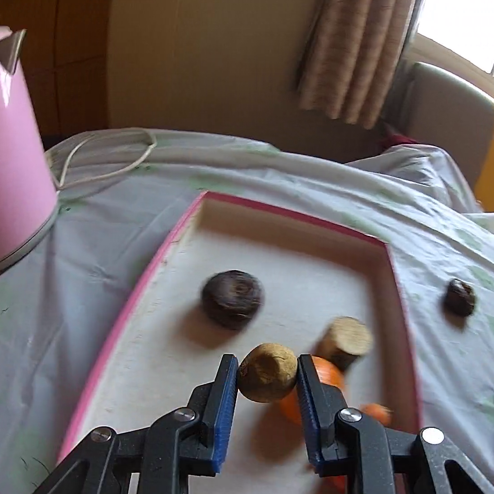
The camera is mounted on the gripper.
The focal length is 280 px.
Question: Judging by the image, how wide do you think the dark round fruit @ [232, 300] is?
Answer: Around 4.0 centimetres across.

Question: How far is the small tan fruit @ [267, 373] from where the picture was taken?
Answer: Its depth is about 10.7 centimetres.

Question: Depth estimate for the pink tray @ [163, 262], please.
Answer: Approximately 19.2 centimetres.

